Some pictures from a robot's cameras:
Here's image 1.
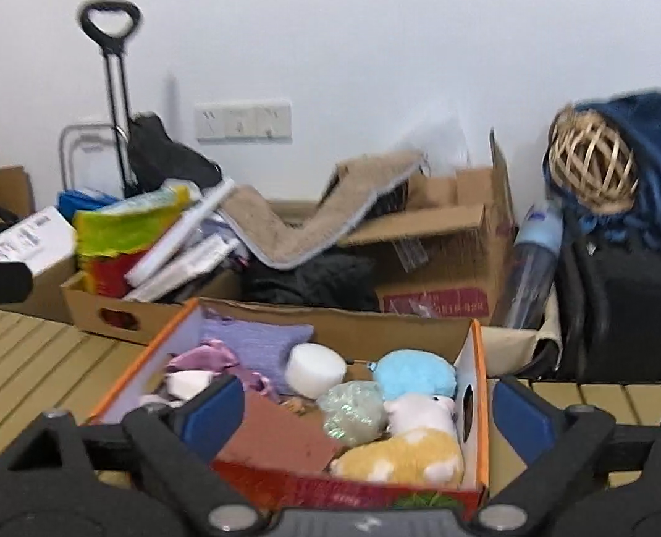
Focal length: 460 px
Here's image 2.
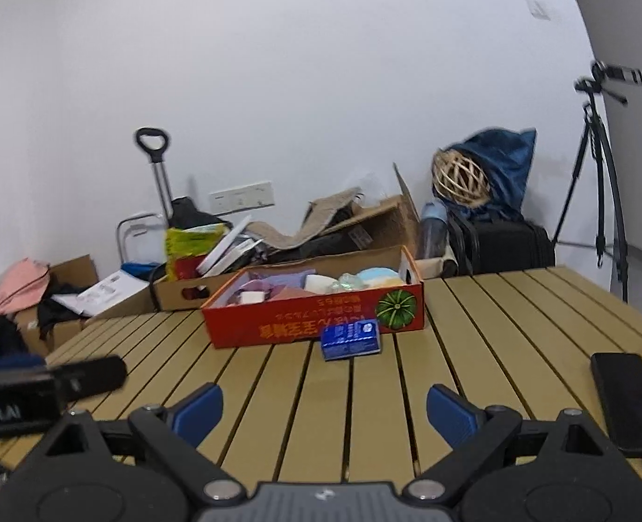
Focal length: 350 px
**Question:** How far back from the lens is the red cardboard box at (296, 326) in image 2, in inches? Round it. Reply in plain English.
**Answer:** Relative to the camera, the red cardboard box at (296, 326) in image 2 sits at a depth of 19 inches.

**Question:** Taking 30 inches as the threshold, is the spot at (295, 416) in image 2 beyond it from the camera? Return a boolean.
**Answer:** false

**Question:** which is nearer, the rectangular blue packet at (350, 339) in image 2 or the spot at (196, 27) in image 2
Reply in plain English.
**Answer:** For the rectangular blue packet at (350, 339) in image 2 versus the spot at (196, 27) in image 2, closer to the camera is the rectangular blue packet at (350, 339) in image 2.

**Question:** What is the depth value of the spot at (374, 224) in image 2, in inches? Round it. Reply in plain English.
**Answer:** The z-distance from the camera to the spot at (374, 224) in image 2 is 34 inches.

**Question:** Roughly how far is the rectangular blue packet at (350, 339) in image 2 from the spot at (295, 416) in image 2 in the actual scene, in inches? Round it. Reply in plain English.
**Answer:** The vector from the rectangular blue packet at (350, 339) in image 2 to the spot at (295, 416) in image 2 has a length of 5 inches.

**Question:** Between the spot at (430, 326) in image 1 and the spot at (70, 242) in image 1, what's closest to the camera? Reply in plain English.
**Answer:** Of the spot at (430, 326) in image 1 and the spot at (70, 242) in image 1, nearest the camera position is the spot at (430, 326) in image 1.

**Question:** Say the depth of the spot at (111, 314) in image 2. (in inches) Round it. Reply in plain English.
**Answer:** The distance between the lens and the spot at (111, 314) in image 2 is 34 inches.

